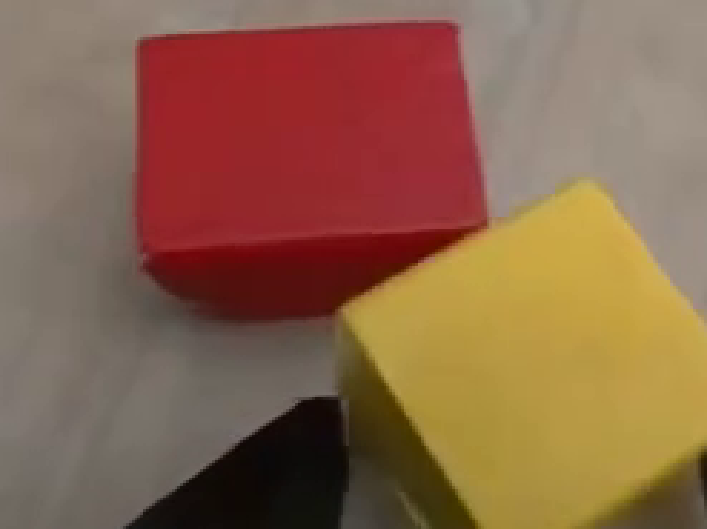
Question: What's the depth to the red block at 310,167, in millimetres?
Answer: 101 mm.

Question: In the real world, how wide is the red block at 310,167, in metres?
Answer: 0.037 m.

